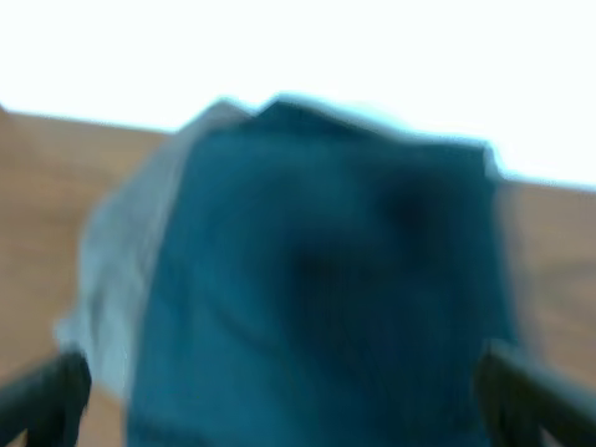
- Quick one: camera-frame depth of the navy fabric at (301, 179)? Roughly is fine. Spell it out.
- thirty-six centimetres
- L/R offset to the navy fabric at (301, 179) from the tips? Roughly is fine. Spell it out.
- two centimetres to the right
